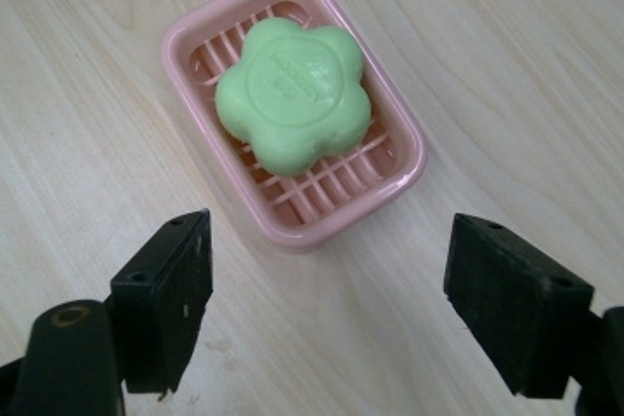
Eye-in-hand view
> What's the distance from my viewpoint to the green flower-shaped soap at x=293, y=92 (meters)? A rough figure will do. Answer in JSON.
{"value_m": 0.15}
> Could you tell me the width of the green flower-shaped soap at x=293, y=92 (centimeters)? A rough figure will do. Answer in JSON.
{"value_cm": 6}
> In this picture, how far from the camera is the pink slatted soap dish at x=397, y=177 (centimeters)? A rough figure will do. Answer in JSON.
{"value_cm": 17}
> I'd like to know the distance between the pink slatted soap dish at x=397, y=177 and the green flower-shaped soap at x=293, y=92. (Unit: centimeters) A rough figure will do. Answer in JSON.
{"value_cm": 6}
